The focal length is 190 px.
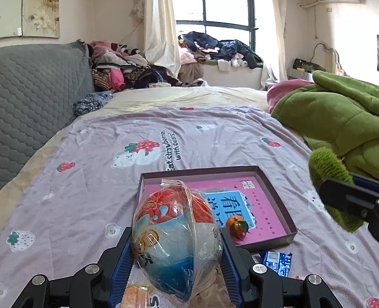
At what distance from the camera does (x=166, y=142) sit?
640 millimetres

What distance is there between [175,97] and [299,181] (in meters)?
0.99

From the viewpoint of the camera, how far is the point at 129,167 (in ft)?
1.69

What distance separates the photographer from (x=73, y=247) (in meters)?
0.28

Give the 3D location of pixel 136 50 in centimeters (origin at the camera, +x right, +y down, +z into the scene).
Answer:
(-64.1, -133.8, 212.2)

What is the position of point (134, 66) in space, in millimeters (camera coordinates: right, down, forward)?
(-544, -928, 1786)

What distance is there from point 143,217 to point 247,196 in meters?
0.37

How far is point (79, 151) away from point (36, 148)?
0.33 metres

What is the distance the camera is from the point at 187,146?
619mm

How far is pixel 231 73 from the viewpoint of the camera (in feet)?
8.82

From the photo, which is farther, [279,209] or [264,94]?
[264,94]

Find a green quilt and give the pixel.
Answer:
(367,131)

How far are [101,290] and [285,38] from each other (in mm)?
3423

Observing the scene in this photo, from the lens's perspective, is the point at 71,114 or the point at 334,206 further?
the point at 71,114

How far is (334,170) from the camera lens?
104mm

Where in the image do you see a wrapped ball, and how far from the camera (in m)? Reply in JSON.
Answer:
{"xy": [175, 242], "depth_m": 0.080}

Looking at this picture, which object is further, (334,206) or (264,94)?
(264,94)

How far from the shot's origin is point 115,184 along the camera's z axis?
0.45m

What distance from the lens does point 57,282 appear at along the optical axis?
0.06 meters

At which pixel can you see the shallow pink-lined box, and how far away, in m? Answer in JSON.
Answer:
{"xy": [277, 199], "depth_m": 0.377}
